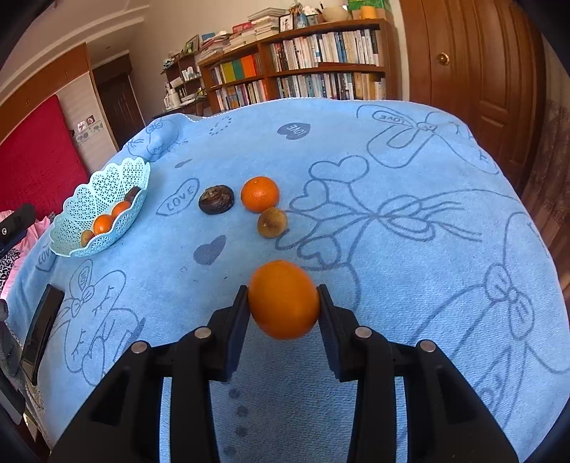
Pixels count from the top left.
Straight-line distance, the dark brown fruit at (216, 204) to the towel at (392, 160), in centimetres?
Roughly 22.6 centimetres
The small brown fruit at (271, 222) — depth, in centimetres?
Roughly 19.0 centimetres
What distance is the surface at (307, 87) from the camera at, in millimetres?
Roughly 1135 millimetres
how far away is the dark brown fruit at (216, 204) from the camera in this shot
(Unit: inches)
Roughly 9.2 inches
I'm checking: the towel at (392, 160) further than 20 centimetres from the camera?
Yes
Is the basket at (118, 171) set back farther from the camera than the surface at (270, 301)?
Yes
